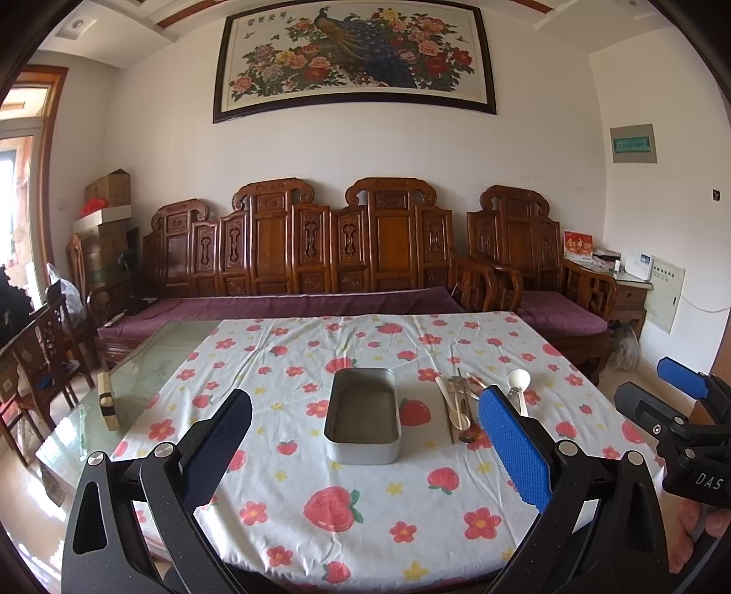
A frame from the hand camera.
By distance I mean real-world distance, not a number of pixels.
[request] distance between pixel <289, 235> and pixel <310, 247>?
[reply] ~14.6 centimeters
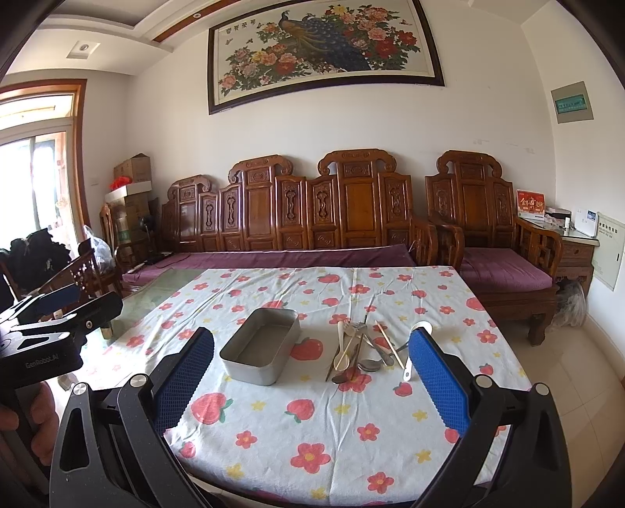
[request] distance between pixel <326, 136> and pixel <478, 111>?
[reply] ~114.3 centimeters
